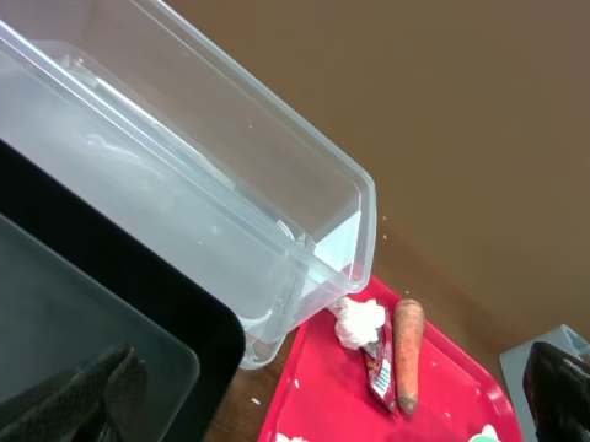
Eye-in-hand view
Compute the depth of pixel (405, 152) in camera coordinates. Answer: 23.0 inches.
Along the viewing direction, how far away is pixel (357, 319)? Answer: 14.0 inches.
Camera-to-pixel (10, 211) range? Answer: 9.9 inches.
What is the true 3D distance from pixel (357, 319) to pixel (10, 211)? Answer: 10.4 inches.
Where along the depth axis is pixel (456, 53), counting from the camera? Answer: 20.0 inches.
Range to pixel (364, 280)? Answer: 10.0 inches.
Please tell me the depth of pixel (572, 221) as seen from the camera. Answer: 22.7 inches.
the depth at pixel (380, 340)? Answer: 14.4 inches.
